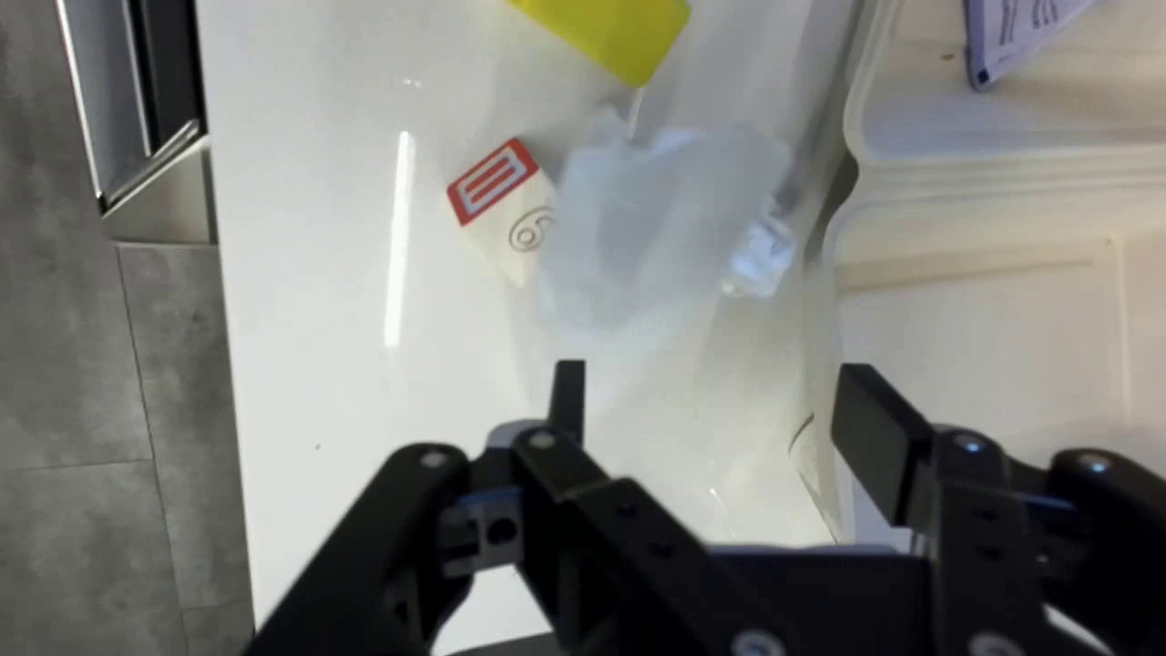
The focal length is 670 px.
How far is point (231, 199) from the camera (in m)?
0.191
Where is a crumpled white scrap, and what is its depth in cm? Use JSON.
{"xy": [763, 257], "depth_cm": 27.8}
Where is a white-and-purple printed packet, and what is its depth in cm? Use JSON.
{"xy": [1006, 36], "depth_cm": 25.6}
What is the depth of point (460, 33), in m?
0.188
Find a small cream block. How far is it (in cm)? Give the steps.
Pixel: (498, 205)
Opposite edges: (475, 243), (550, 183)
Span in pixels = sqrt((550 - 475)**2 + (243 - 183)**2) = 96 px
Actual span ~ 3.2 cm
Distance from the camera = focal length * actual span / span in pixels = 670 * 3.2 / 96 = 22.3 cm
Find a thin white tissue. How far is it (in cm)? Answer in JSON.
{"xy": [637, 227], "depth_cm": 24.7}
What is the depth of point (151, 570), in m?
1.194
